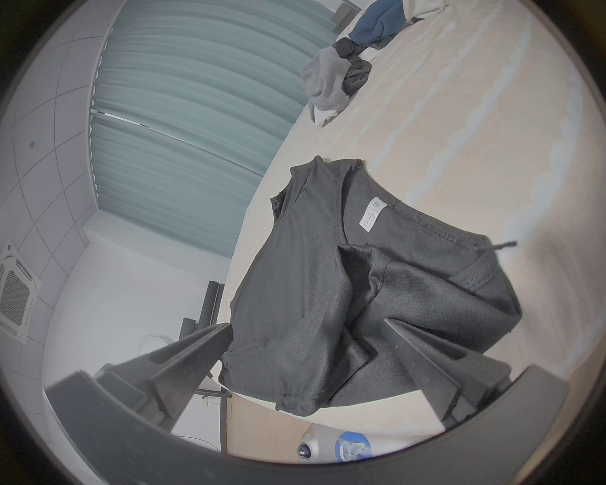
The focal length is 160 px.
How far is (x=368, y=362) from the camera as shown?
0.090 metres

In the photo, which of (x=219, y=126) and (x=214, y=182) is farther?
(x=214, y=182)

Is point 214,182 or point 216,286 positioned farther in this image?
point 216,286

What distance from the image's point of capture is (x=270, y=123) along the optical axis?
1.249 metres

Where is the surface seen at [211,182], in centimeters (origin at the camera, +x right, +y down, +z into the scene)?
(-100.5, -66.9, 160.3)

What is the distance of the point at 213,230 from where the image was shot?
208.4 centimetres

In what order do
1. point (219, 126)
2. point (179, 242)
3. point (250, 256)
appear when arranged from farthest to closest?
point (179, 242), point (219, 126), point (250, 256)

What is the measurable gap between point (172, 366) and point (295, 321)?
15.9 cm

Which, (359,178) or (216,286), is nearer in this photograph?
(359,178)

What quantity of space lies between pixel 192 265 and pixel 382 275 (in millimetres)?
2687

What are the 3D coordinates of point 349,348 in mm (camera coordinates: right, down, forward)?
(34, 77, 104)

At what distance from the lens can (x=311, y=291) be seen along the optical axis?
7.24 inches

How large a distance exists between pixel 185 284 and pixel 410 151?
8.940 ft

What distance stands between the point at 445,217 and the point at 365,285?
75 millimetres

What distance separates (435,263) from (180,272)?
2743 mm

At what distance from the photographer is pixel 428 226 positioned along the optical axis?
95mm

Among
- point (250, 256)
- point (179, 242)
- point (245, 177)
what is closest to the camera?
point (250, 256)

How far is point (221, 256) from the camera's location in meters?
2.463

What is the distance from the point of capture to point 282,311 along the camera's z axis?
0.224 meters

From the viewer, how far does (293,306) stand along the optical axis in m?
0.204

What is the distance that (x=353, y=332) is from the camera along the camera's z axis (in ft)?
0.361

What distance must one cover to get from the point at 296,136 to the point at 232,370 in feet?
2.949

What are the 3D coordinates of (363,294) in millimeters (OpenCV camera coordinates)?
(46, 39, 116)
